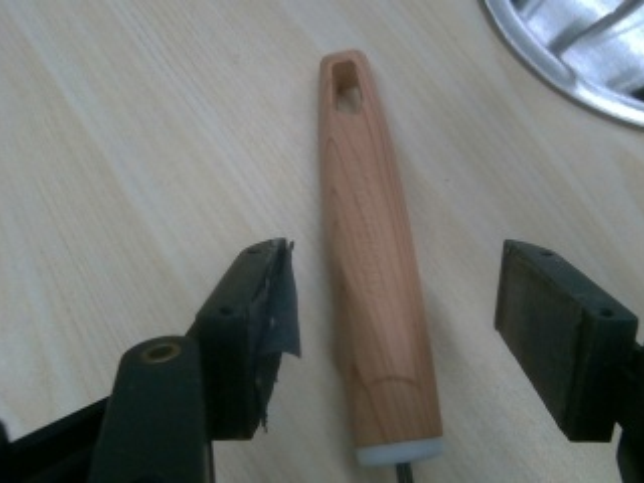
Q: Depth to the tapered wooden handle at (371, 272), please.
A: 0.113 m.
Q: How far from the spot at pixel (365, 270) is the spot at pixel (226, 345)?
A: 0.054 m.
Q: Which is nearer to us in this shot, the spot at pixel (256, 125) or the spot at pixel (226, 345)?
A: The spot at pixel (226, 345).
